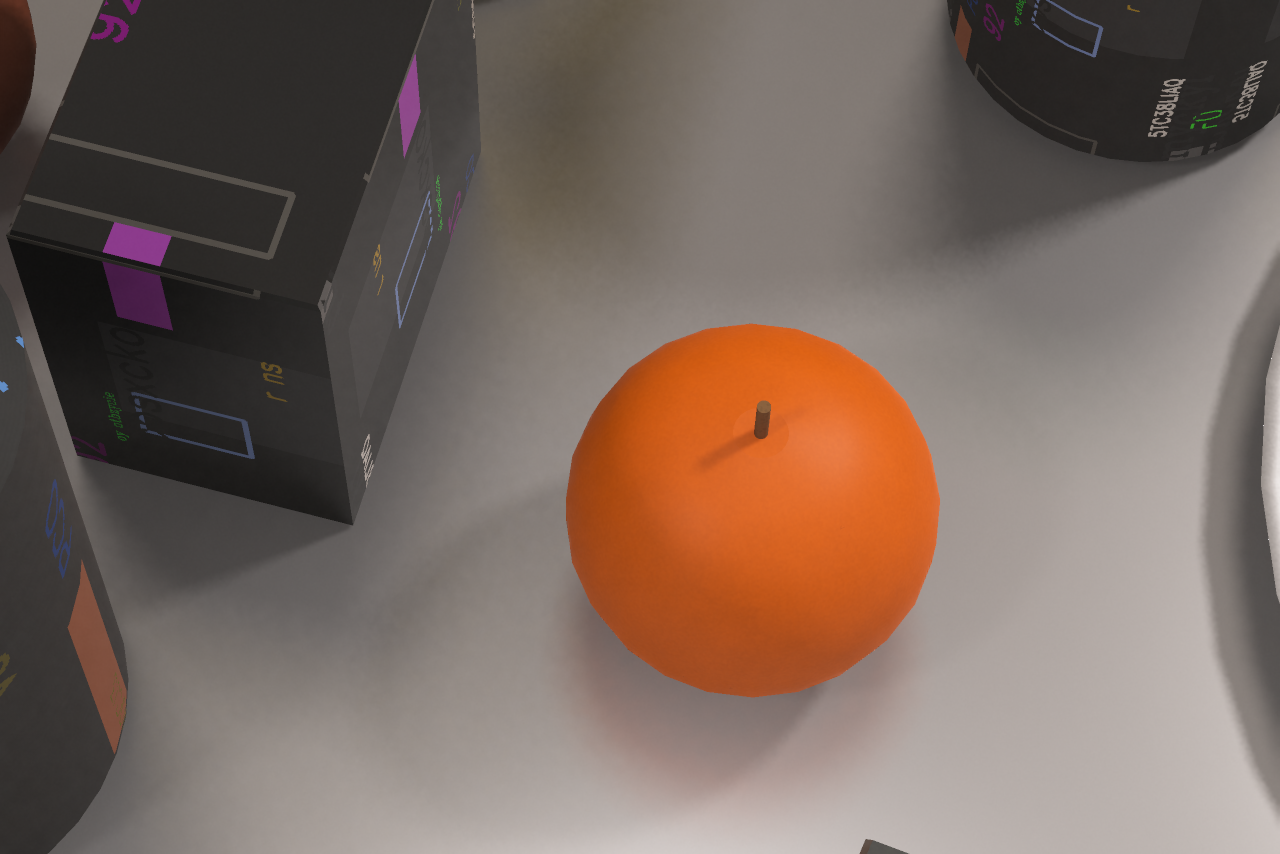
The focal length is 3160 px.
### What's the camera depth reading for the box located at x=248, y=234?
54.7 centimeters.

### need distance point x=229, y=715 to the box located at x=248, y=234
10.4 centimeters.

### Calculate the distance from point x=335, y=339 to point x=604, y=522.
5.8 centimeters.

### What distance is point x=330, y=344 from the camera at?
55.6 centimeters.

